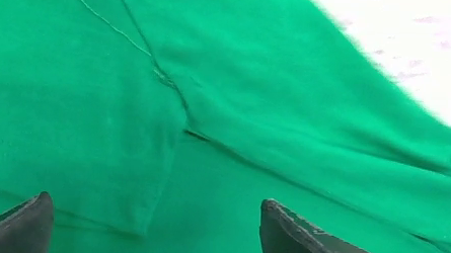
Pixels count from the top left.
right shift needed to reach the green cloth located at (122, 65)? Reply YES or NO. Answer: NO.
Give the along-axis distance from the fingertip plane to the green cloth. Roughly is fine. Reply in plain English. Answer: Around 0.08 m forward.
